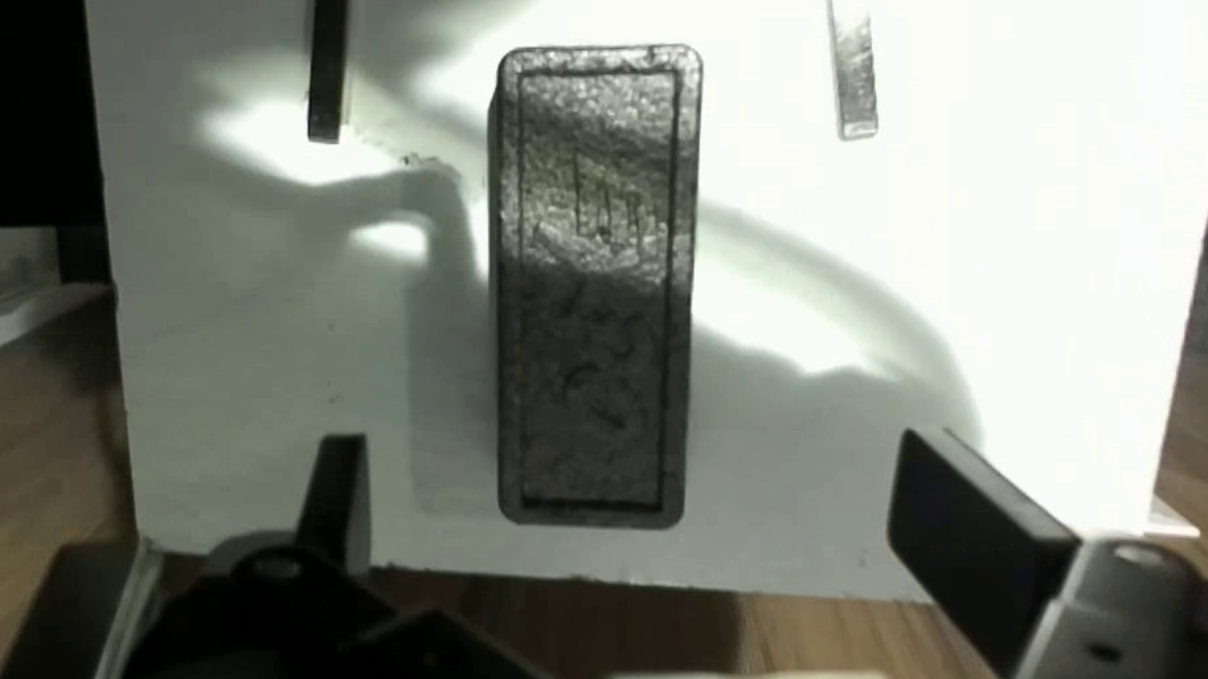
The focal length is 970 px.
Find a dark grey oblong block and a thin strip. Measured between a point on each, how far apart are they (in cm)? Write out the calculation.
Dark grey oblong block: at (594, 289), depth ≈ 26.4 cm
Thin strip: at (331, 29), depth ≈ 27.9 cm
Difference across the image ≈ 10.6 cm
Depth difference = 27.9 − 26.4 = 1.5 cm
Total distance = √(difference across the image² + depth difference²) = √(10.6² + 1.5²) = 10.7 cm
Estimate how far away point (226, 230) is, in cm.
30.2
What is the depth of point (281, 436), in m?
0.314
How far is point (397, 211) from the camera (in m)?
0.290
